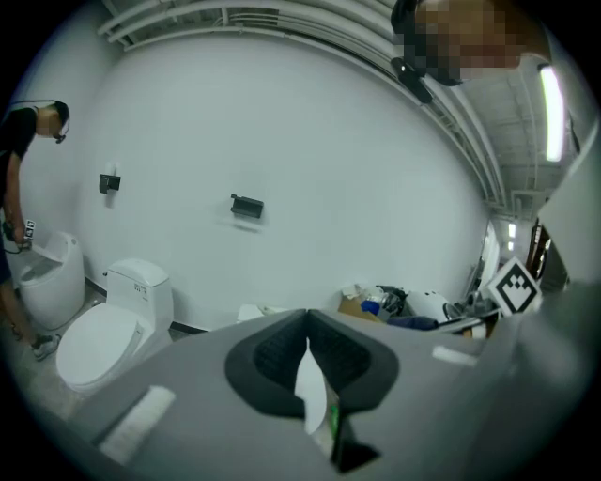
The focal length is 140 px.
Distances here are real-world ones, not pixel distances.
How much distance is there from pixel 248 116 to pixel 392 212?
1230 mm

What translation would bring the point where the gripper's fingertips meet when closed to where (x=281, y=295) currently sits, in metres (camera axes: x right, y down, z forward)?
(-0.173, 0.339, 0.839)

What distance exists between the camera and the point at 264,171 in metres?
0.768

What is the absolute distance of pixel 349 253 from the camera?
0.990 meters

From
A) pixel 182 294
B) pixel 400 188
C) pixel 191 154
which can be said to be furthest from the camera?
pixel 400 188

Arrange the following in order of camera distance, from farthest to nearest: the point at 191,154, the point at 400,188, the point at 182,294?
the point at 400,188 → the point at 182,294 → the point at 191,154

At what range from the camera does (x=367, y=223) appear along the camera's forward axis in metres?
0.972

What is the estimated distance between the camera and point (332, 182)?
2.839 feet

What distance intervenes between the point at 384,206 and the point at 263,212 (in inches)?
34.50

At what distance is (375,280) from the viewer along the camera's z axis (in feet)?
3.585

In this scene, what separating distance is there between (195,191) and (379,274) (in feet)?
4.816

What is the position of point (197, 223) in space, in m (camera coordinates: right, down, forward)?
(-0.655, -0.103, 0.740)

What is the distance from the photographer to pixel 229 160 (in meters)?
0.710

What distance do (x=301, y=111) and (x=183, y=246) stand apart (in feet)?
3.808

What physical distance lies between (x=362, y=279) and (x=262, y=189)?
3.235 ft

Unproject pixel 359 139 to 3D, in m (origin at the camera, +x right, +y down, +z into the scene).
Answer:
(0.389, -0.719, 0.847)

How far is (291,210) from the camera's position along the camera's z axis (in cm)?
84.9

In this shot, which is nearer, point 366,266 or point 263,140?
point 263,140

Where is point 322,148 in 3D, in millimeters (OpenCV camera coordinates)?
(114, -584, 809)

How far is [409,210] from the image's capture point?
3.454 ft

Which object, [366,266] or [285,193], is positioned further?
[366,266]

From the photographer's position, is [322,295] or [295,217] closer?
[295,217]

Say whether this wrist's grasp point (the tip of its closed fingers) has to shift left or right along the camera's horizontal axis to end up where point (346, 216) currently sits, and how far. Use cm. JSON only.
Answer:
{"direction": "right", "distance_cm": 27.9}

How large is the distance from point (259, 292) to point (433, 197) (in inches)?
71.81

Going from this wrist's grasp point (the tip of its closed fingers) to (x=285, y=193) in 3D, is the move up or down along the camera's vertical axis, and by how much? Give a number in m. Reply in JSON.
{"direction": "up", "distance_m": 0.330}

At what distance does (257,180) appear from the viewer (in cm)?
77.2

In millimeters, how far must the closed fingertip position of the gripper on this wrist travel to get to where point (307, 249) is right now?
810
